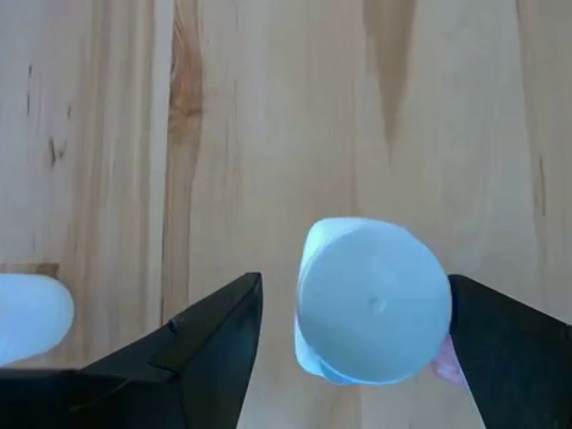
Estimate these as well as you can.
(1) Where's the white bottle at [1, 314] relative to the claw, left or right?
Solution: left
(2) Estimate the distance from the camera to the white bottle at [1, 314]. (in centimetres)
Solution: approximately 13.2 centimetres
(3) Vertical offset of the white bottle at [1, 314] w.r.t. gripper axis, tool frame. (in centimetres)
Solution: down: 1.8 centimetres
